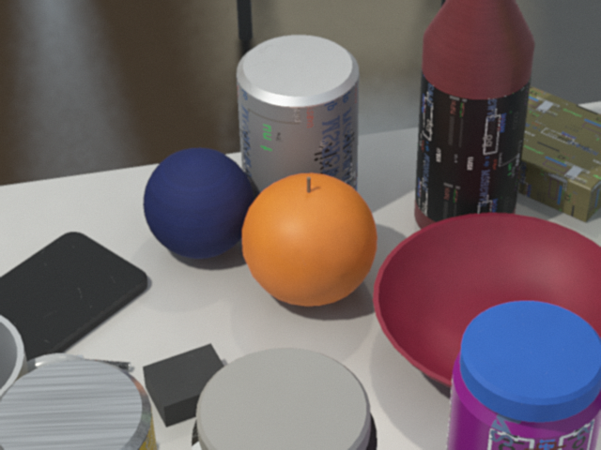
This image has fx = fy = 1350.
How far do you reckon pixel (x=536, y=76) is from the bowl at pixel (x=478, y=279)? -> 169.1 centimetres
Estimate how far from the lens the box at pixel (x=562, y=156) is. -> 87.7 centimetres
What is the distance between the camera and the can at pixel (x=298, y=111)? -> 79.3 centimetres
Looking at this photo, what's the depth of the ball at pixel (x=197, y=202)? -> 80.3 centimetres
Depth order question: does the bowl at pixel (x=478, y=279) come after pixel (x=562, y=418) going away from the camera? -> Yes
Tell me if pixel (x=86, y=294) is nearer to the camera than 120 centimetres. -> Yes
